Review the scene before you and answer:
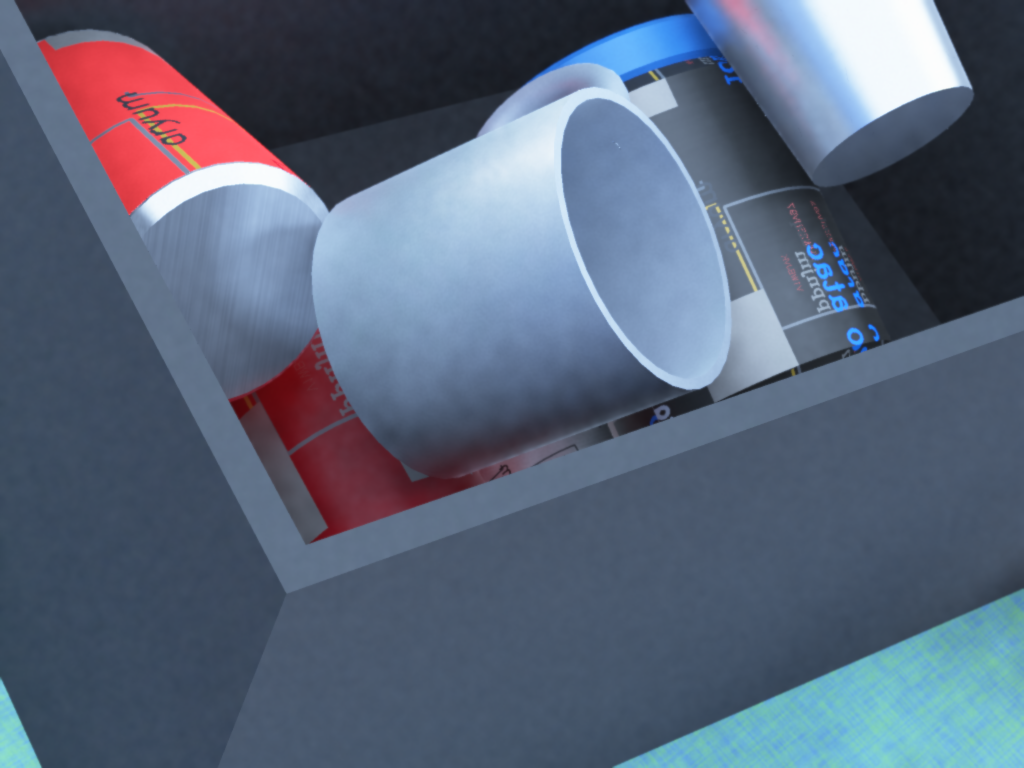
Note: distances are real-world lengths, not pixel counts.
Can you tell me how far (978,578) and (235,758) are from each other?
0.307 metres

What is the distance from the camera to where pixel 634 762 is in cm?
67.5

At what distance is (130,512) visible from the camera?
1.601 ft

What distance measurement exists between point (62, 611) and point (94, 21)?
19.8cm

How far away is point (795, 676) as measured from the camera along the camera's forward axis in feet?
2.268

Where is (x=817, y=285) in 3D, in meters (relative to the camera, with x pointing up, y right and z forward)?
(0.028, 0.088, 0.626)

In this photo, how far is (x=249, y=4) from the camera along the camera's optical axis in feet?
2.268

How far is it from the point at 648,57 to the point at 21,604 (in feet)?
0.781

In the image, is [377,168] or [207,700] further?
[377,168]

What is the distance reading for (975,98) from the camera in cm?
76.0

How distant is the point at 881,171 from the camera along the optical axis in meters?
0.813

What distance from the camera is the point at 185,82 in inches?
24.93

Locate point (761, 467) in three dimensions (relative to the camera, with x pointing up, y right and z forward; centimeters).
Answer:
(-1.9, 5.8, 50.1)

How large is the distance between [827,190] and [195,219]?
13.09 inches

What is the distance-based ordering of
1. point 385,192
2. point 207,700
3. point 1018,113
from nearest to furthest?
point 207,700 < point 385,192 < point 1018,113

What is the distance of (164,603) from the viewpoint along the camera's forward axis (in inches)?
19.10

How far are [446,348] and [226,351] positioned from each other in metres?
0.072

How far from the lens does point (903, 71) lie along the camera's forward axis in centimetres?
59.6

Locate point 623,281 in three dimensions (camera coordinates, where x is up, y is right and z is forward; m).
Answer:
(0.029, 0.032, 0.620)

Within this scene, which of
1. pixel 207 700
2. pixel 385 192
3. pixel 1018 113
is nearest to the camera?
pixel 207 700

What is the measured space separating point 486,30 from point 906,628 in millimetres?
255

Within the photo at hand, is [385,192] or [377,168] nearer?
[385,192]

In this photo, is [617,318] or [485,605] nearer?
[485,605]
